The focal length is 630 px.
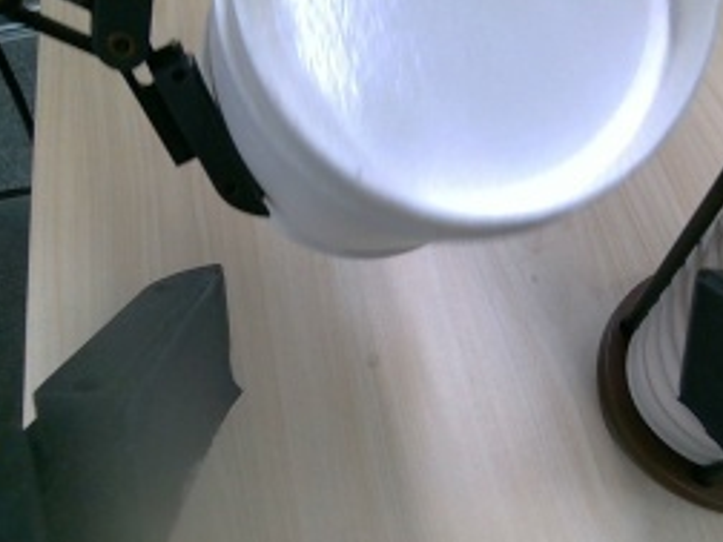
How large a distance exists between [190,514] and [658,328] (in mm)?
198

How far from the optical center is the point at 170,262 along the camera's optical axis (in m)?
0.308

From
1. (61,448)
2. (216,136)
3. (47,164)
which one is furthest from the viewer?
(47,164)

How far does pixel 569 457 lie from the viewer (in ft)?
0.837

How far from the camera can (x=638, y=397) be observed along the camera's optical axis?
239mm

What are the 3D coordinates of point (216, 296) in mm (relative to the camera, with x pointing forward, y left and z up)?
(89, 20, -4)

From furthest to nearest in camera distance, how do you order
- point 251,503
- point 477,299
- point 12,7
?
point 477,299
point 251,503
point 12,7

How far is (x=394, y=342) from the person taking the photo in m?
0.282

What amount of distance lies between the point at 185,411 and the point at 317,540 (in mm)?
192

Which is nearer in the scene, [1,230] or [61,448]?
[61,448]

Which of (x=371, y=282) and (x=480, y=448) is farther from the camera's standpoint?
(x=371, y=282)

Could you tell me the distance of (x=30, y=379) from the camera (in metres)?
0.286

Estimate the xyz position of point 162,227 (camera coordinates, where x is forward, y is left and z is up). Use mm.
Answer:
(317, 99, 22)

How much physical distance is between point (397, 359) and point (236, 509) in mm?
90

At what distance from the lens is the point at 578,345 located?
27.6 centimetres

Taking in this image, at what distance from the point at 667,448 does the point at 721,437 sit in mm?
176

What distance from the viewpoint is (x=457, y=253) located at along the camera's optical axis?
0.983ft

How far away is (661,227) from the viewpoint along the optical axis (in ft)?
0.979

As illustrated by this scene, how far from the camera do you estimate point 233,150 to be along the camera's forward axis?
0.457 ft

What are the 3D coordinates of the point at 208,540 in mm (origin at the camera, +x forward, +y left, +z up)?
(251, 60, -107)

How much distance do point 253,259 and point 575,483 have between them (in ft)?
0.575

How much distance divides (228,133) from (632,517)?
21.6 centimetres

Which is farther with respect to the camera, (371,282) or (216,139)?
(371,282)
